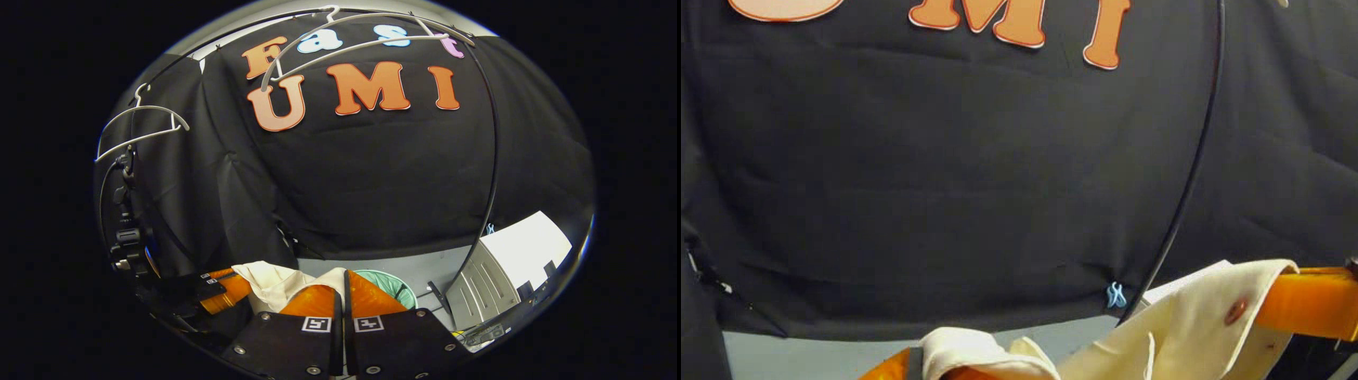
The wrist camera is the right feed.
Depth to the point at (707, 57), please. Report lengths in cm. Digits only. Answer: 41.9
Taking 200 centimetres as the threshold, is the point at (1071, 339) beyond it from the camera? (yes/no) Answer: no
In this image, is the point at (699, 241) over 100 centimetres away from the camera? (yes/no) Answer: no
Q: distance between the point at (707, 57) and the point at (699, 241)? Report lengths in cm. Digits only. Answer: 50.8
